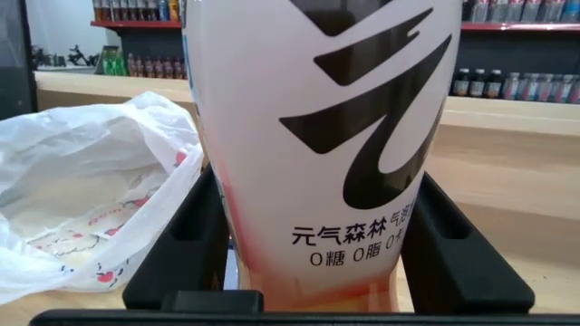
From where the picture was taken, the spot at pixel [470, 252] is about 0.07 meters away.
The estimated depth of the spot at pixel [380, 220] from the camera is 0.07 meters.
The depth of the bottle at [318, 136] is 0.06 meters.
